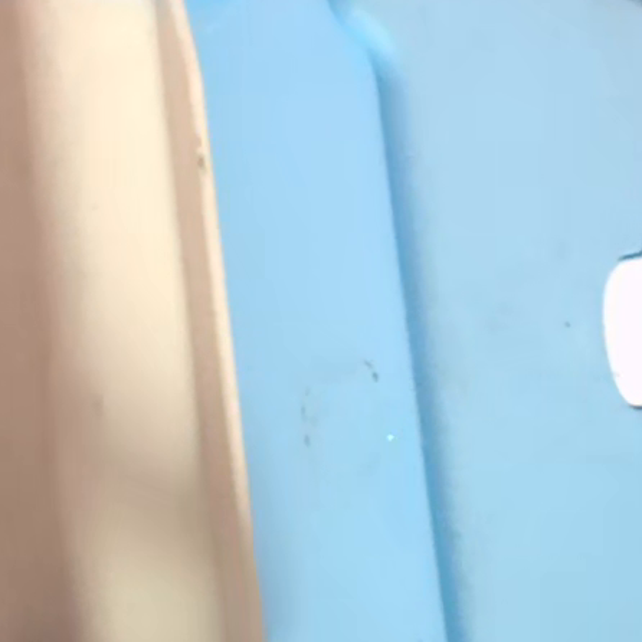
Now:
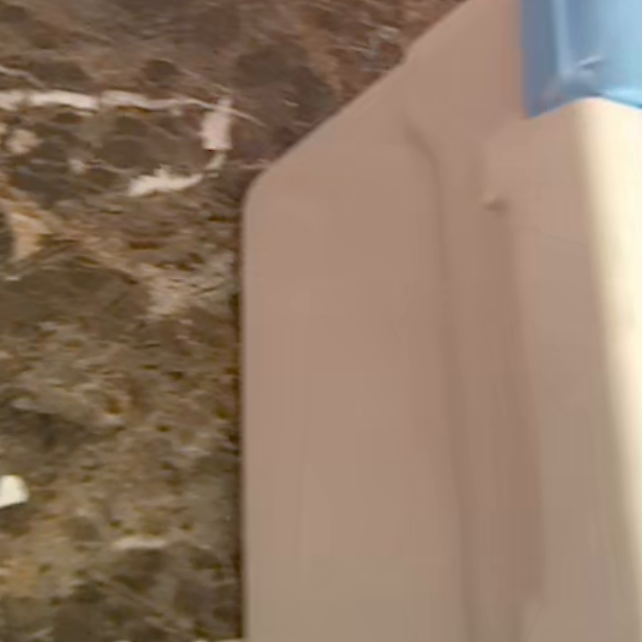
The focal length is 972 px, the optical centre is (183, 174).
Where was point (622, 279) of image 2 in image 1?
[92, 313]
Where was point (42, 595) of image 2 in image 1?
out of view
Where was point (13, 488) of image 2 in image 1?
out of view
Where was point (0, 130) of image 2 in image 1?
out of view
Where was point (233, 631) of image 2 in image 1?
out of view
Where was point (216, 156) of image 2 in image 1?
out of view
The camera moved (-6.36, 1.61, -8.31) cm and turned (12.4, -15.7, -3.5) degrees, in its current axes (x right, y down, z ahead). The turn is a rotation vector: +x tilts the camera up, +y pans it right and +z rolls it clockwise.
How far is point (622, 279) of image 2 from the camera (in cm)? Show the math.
Match in image 1: (92, 313)
Lens distortion: small, but non-square pixels can throw off triangulation
Depth by eye: about 17.4 cm
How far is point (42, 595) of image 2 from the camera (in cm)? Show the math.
Match in image 1: out of view, so can't triangulate
Depth by eye: about 28.4 cm
